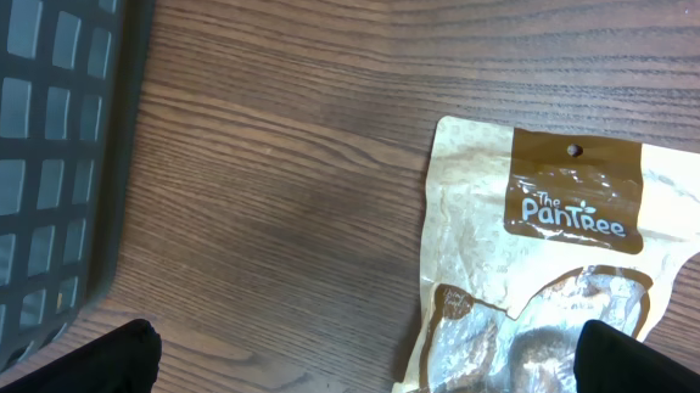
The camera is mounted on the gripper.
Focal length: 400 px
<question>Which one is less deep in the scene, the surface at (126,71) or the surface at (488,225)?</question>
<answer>The surface at (488,225) is closer to the camera.</answer>
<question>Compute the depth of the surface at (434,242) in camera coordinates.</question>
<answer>Depth: 0.233 m.</answer>
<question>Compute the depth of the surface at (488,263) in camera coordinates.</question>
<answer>About 0.215 m.</answer>
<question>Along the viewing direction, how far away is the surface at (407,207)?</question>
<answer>Around 0.246 m.</answer>
